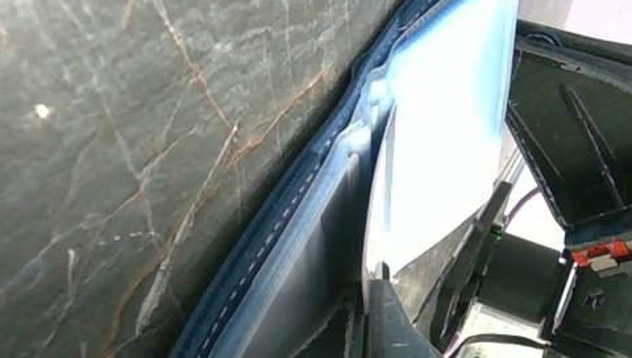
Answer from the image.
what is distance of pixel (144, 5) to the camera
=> 6.6cm
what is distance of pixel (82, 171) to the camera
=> 6.6cm
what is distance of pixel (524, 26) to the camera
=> 19.5cm
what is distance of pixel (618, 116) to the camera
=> 18.6cm
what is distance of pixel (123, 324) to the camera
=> 8.0cm
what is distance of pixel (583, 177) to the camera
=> 20.5cm
